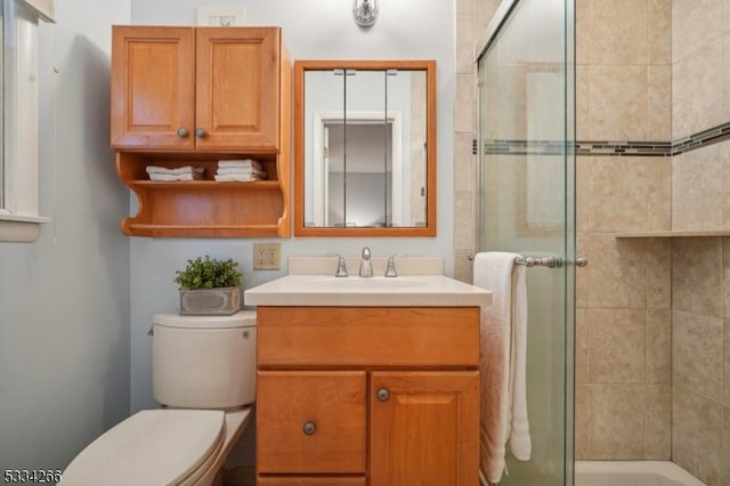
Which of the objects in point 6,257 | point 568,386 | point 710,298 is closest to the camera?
point 568,386

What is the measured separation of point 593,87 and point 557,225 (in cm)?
104

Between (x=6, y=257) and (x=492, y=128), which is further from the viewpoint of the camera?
(x=492, y=128)

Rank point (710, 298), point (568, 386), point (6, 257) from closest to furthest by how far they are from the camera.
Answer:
point (568, 386)
point (6, 257)
point (710, 298)

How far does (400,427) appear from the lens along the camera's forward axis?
1.08 metres

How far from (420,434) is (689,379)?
125 centimetres

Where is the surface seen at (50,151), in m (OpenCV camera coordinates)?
(-1.06, -0.31, 1.29)

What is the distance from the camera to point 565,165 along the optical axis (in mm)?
939

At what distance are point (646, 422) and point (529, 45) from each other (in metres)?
1.61

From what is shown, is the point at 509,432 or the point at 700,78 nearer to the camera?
the point at 509,432

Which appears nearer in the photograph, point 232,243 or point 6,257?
point 6,257

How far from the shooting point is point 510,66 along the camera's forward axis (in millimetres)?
1295

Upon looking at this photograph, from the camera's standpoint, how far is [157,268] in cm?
171

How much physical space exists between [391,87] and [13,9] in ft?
4.15

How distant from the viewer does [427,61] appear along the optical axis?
1674 millimetres

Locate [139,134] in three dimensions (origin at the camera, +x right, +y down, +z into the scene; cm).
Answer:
(-86, -42, 146)

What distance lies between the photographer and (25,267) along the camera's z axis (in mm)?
1198

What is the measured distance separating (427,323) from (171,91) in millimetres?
1277

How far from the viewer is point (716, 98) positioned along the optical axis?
4.65ft

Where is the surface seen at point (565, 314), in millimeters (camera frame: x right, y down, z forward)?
(505, 180, 966)

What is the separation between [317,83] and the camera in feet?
5.52

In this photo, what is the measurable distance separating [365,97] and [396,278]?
798 mm

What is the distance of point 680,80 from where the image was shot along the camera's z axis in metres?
1.58
